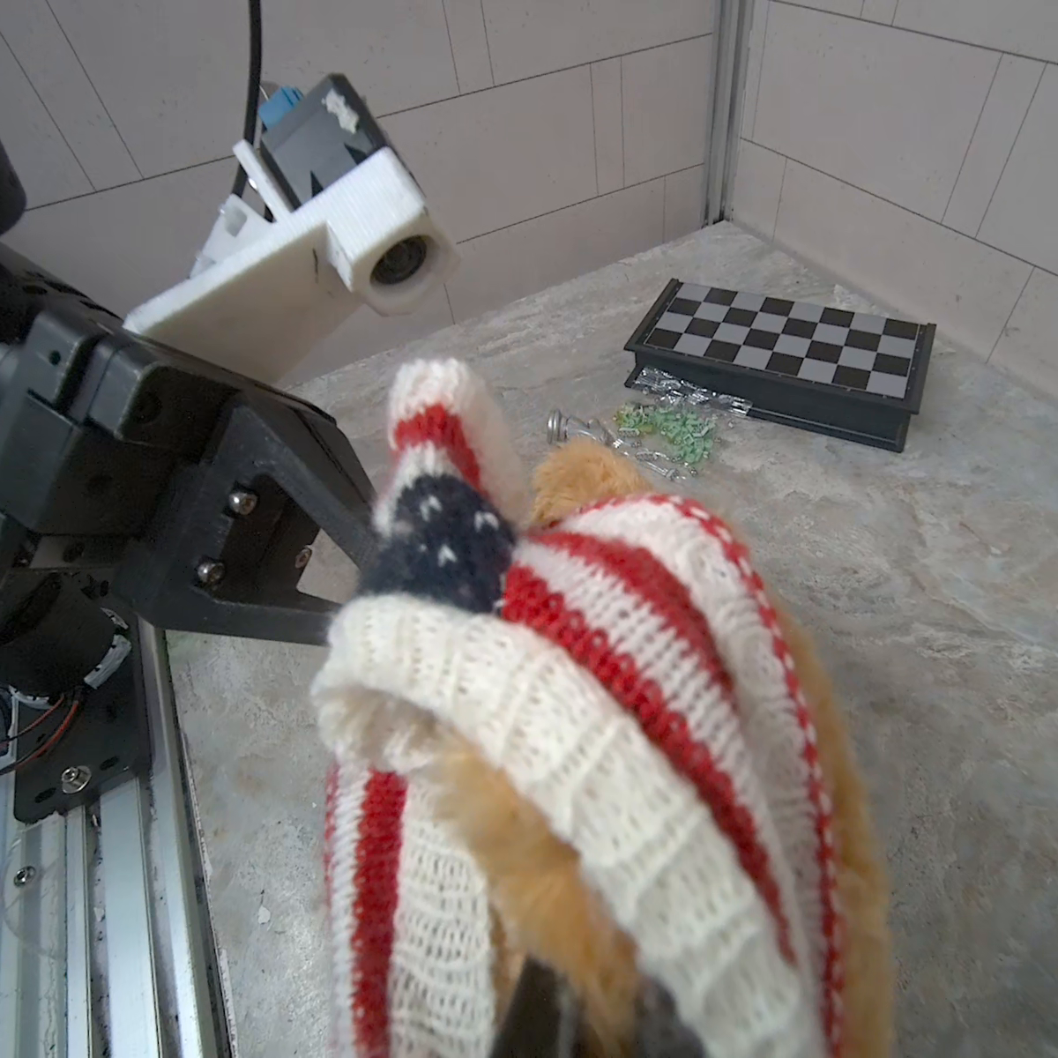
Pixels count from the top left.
(1) How much does the chessboard at <829, 368> measure along its longest side in centimeters?
Solution: 24.8 cm.
(2) Find the distance between the chessboard at <829, 368> and the camera. Use centimeters.
Solution: 49.8 cm.
